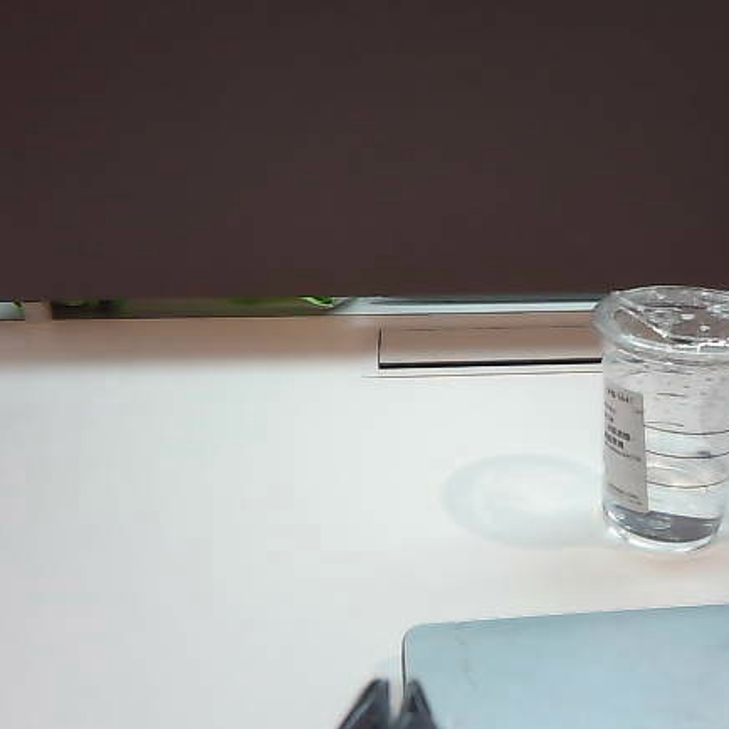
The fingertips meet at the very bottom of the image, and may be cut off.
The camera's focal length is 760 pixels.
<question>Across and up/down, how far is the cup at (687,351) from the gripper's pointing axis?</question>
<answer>Right 0.105 meters / down 0.067 meters.</answer>
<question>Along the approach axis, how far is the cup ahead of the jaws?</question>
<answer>0.250 meters.</answer>
